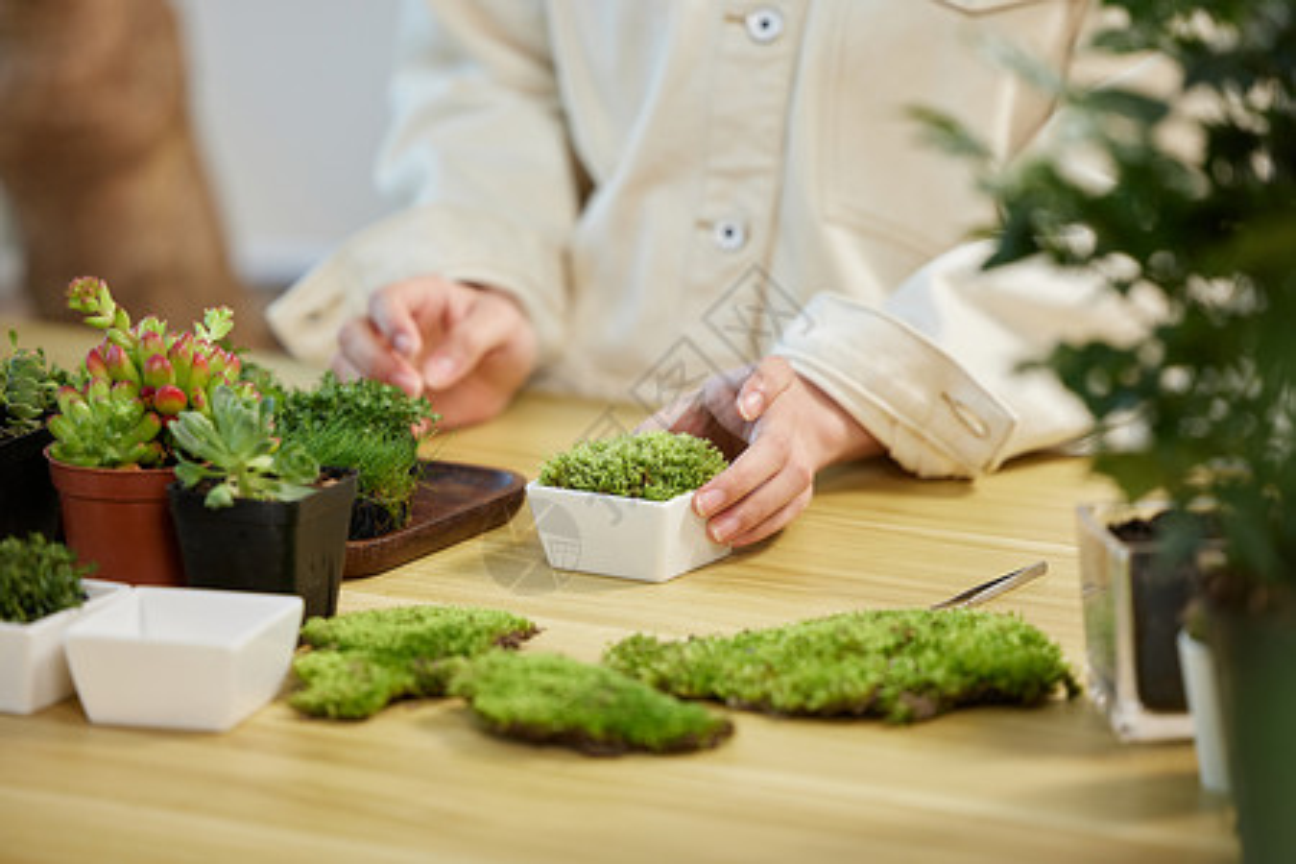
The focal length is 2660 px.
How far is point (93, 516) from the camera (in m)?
1.004
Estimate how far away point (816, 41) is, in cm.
139.1
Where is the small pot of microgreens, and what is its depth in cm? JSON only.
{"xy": [626, 505], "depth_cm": 108.0}
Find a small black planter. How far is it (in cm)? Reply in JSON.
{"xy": [269, 542], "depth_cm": 97.3}
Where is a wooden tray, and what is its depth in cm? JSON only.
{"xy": [442, 516], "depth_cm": 112.8}
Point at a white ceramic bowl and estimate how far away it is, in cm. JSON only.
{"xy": [182, 658], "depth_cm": 91.4}
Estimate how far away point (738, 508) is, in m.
1.116
